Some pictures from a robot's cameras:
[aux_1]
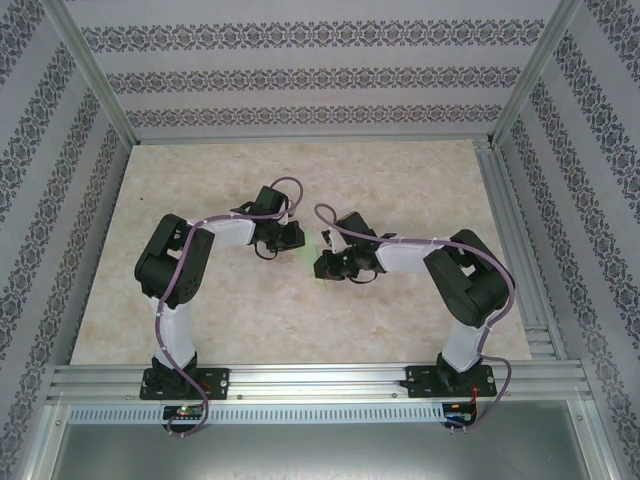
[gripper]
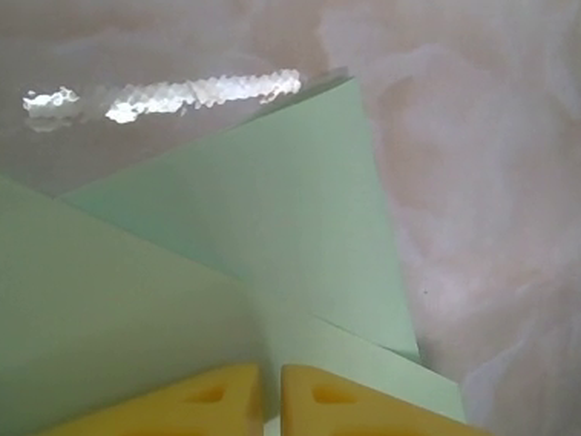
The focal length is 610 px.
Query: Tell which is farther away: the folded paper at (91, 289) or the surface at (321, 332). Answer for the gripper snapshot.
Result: surface at (321, 332)
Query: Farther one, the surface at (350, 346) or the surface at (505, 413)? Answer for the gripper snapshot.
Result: surface at (505, 413)
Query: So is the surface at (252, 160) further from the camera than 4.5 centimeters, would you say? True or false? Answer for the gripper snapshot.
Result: True.
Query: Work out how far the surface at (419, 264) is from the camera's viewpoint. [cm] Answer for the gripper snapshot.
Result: 11.3
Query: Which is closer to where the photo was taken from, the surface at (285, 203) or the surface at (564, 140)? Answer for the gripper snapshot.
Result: surface at (285, 203)
